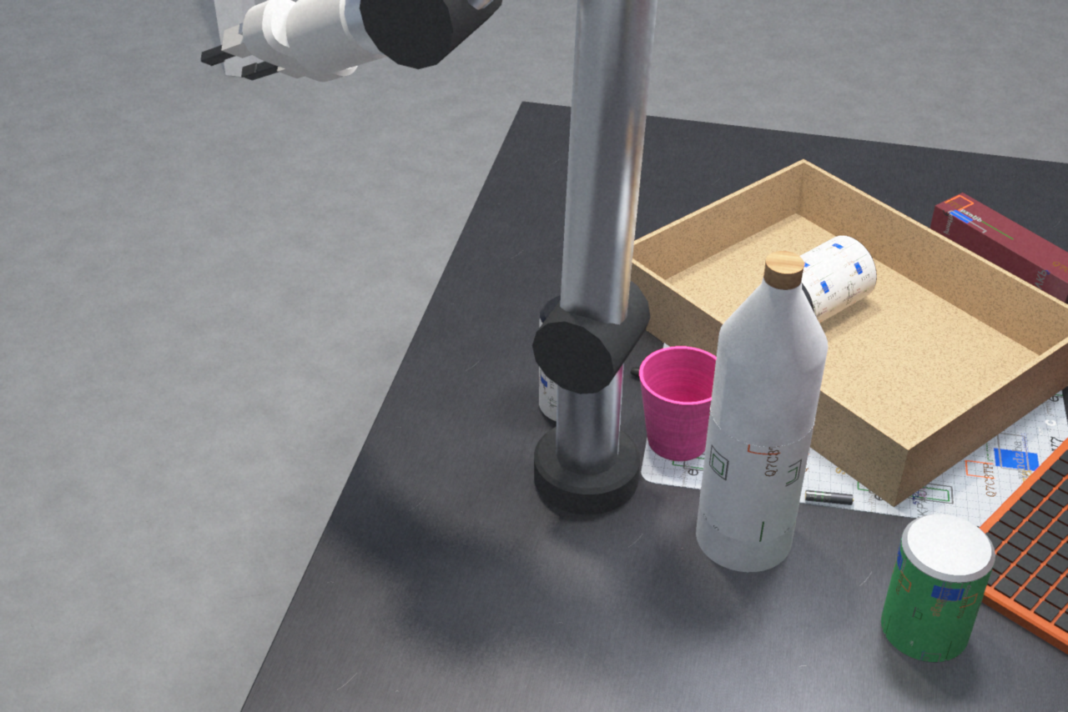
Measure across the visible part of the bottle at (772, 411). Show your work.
Physical span ≈ 8.5 cm
Edge pixels: (711, 404), (814, 417)
Span in the image = √((814 - 711)² + (417 - 404)²) = 104 px
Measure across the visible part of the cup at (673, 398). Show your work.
Physical span ≈ 11.1 cm
Edge pixels: (666, 459), (680, 346)
Span in the image = √((680 - 666)² + (459 - 346)²) = 114 px
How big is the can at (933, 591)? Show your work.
Physical span ≈ 12.5 cm
Edge pixels: (912, 657), (958, 518)
Span in the image = √((958 - 912)² + (657 - 518)²) = 146 px
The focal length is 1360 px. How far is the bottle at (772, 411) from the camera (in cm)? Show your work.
Distance = focal length × physical span / span in the image = 1360 × 8.5 / 104 = 111.2 cm
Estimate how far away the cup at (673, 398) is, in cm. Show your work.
Distance = focal length × physical span / span in the image = 1360 × 11.1 / 114 = 132.4 cm
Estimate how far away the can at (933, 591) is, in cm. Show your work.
Distance = focal length × physical span / span in the image = 1360 × 12.5 / 146 = 116.4 cm
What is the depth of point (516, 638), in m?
1.164
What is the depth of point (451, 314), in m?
1.509
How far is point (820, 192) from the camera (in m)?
1.612
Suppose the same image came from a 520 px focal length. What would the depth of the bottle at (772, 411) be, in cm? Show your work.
Distance = focal length × physical span / span in the image = 520 × 8.5 / 104 = 42.5 cm
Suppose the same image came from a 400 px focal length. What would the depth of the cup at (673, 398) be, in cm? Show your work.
Distance = focal length × physical span / span in the image = 400 × 11.1 / 114 = 38.9 cm
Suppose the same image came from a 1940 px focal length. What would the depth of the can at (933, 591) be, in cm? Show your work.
Distance = focal length × physical span / span in the image = 1940 × 12.5 / 146 = 166.1 cm
